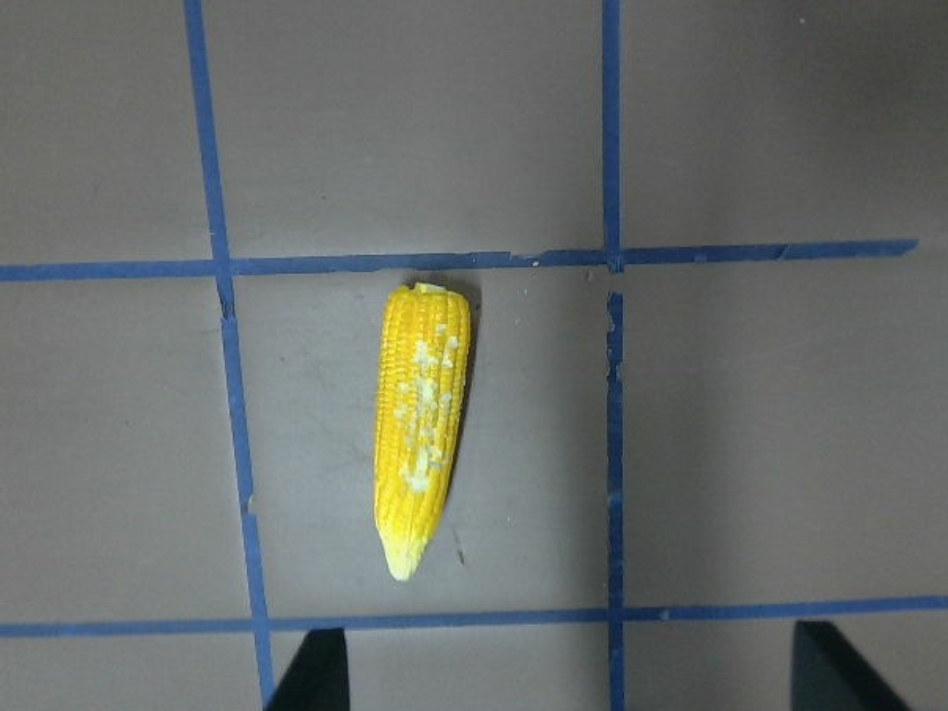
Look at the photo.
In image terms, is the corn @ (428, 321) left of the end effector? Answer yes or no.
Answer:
yes
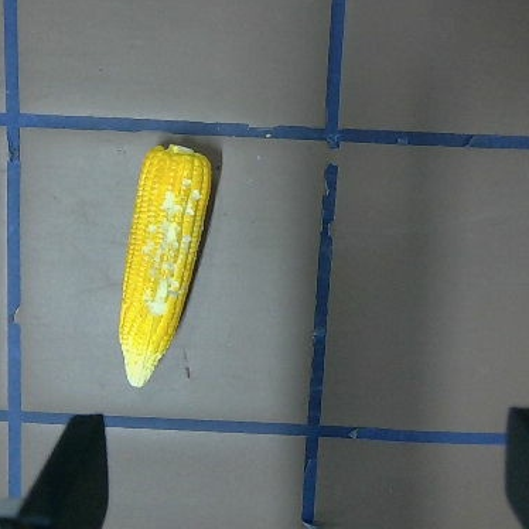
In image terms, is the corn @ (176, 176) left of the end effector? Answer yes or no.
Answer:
yes
